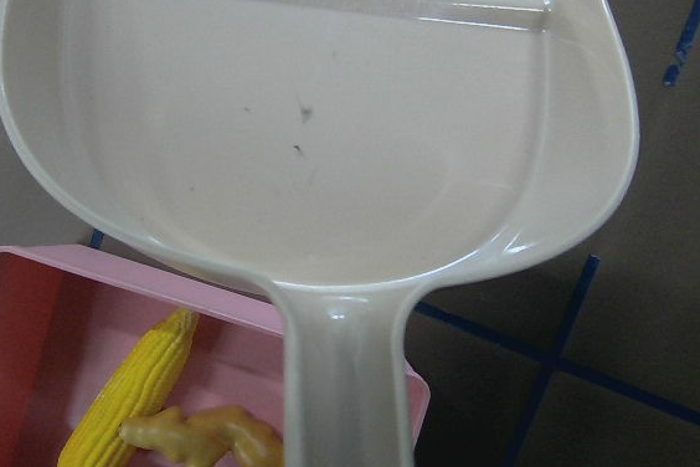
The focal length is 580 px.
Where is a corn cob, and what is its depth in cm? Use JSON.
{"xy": [94, 457], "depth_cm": 43.5}
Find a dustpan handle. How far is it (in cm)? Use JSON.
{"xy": [348, 445], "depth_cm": 13.9}
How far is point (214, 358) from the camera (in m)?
0.467
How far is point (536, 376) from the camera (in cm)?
46.5
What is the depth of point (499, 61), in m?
0.253
